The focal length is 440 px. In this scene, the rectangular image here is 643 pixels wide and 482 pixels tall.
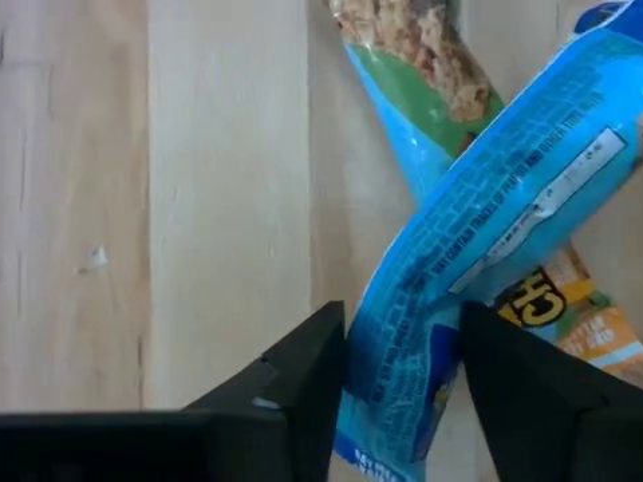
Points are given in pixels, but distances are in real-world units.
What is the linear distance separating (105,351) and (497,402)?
0.102 metres

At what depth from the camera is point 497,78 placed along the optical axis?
0.121 m

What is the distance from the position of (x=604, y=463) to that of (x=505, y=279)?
4.4 centimetres

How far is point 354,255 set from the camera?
4.83 inches

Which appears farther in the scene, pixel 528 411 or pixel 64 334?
pixel 64 334

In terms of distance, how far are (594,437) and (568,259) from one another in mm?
68

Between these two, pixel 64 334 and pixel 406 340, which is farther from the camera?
pixel 64 334

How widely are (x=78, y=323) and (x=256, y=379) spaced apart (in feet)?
0.258

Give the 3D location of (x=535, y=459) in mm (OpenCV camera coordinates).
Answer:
(34, 35, 66)

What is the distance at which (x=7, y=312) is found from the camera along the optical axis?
124 mm

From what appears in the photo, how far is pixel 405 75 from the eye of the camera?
102 millimetres

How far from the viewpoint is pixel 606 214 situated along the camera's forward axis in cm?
12.2

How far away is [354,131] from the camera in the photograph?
0.123 meters

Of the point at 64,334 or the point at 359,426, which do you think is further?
the point at 64,334

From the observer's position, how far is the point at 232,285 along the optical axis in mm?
123

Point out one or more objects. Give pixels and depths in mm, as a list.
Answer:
- green bar (421,81): 101 mm
- blue bar (521,189): 83 mm

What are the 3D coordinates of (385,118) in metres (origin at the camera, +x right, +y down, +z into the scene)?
(0.016, -0.030, 0.107)

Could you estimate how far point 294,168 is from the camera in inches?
4.84
